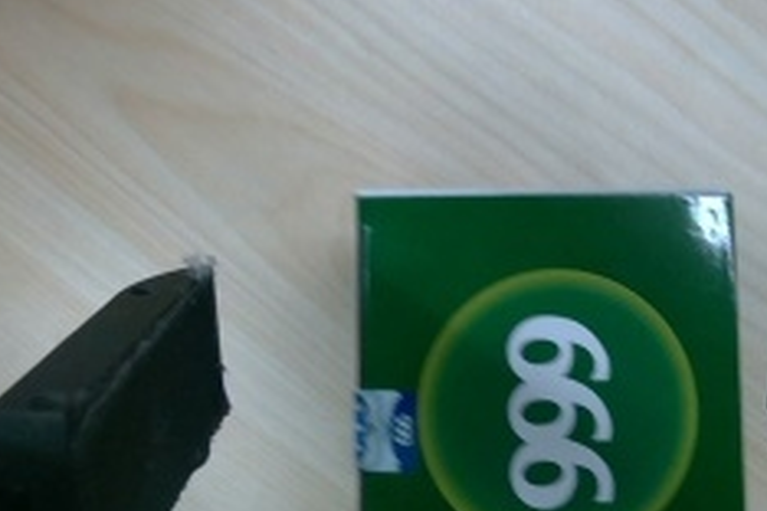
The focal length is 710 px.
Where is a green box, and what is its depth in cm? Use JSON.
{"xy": [552, 404], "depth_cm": 13.5}
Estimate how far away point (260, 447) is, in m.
0.206
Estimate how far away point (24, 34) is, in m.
0.208
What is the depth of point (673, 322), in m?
0.138
